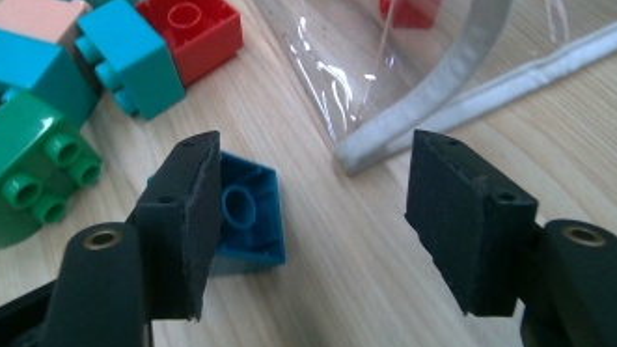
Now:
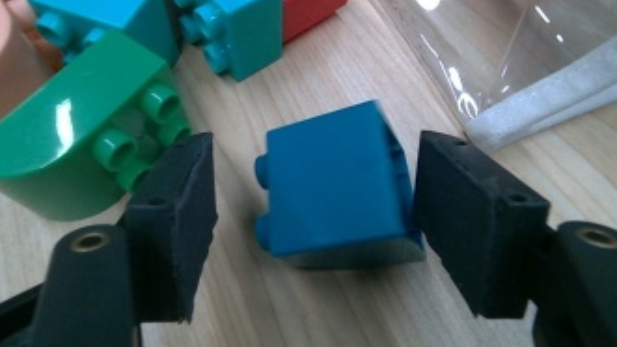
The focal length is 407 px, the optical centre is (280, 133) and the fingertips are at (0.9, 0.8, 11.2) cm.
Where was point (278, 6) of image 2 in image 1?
[167, 59]
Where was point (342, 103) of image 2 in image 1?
[233, 135]
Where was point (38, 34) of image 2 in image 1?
out of view
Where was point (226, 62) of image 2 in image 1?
[131, 106]
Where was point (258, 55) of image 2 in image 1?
[159, 98]
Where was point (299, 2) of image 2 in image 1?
[191, 52]
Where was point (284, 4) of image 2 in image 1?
[174, 57]
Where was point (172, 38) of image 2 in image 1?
[87, 87]
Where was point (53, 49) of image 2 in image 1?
out of view
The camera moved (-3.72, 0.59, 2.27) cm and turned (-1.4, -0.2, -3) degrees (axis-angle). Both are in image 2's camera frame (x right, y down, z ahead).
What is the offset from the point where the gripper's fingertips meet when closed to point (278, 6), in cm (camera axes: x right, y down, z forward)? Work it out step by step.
Match in image 1: (167, 59)
Lens distortion: small
With the camera's turn undone = (167, 59) rotated by (1.4, 0.2, 3) degrees = (172, 43)
Shift in x = 172 − 278 = -106 px
Pixels from centre = 172 − 280 = -108 px
Depth = (focal length × move right − pixels from centre × move ahead) ÷ shift = (407 × (-3.72) − (-108) × 2.27) ÷ (-106) = (-1514.04 − (-245.16)) ÷ (-106) = -1268.88 ÷ (-106) = 12.0 cm
Right of the camera = (x − centre x) × depth ÷ focal length = (278 − 280) × 12.0 ÷ 407 = -0.1 cm
Down from the camera = (y − centre y) × depth ÷ focal length = (6 − 133) × 12.0 ÷ 407 = -3.7 cm
Offset = (right, down, depth) − fingertips = (-0.1, -3.7, 12.0) − (0.9, 0.8, 11.2) = (-1.0, -4.5, 0.8) cm
Between the fingers? no
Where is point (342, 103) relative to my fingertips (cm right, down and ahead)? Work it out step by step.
Match in image 1: (233, 135)
Lens distortion: small
With the camera's turn undone = (233, 135) rotated by (1.4, 0.2, 3) degrees = (235, 123)
Shift in x = 235 − 342 = -107 px
Pixels from centre = 235 − 280 = -45 px
Depth = (focal length × move right − pixels from centre × move ahead) ÷ shift = (407 × (-3.72) − (-45) × 2.27) ÷ (-107) = (-1514.04 − (-102.15)) ÷ (-107) = -1411.89 ÷ (-107) = 13.2 cm
Right of the camera = (x − centre x) × depth ÷ focal length = (342 − 280) × 13.2 ÷ 407 = 2.0 cm
Down from the camera = (y − centre y) × depth ÷ focal length = (103 − 133) × 13.2 ÷ 407 = -1.0 cm
Offset = (right, down, depth) − fingertips = (2.0, -1.0, 13.2) − (0.9, 0.8, 11.2) = (1.1, -1.8, 2.0) cm
Between the fingers? no
